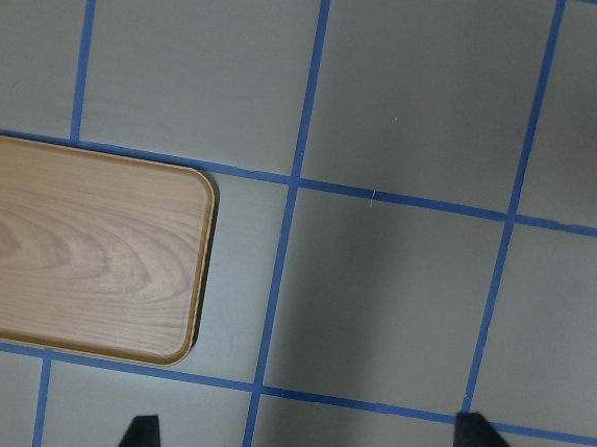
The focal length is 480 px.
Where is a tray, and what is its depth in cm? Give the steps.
Pixel: (66, 247)
Edges: (46, 345), (78, 150)
Apparent size = √((78 - 46)² + (345 - 150)²) = 198 px
True size ≈ 22.1 cm
Depth = focal length × true size / apparent size = 480 × 22.1 / 198 = 53.6 cm
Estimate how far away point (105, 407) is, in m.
0.557
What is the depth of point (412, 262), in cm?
53.7
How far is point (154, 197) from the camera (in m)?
0.527
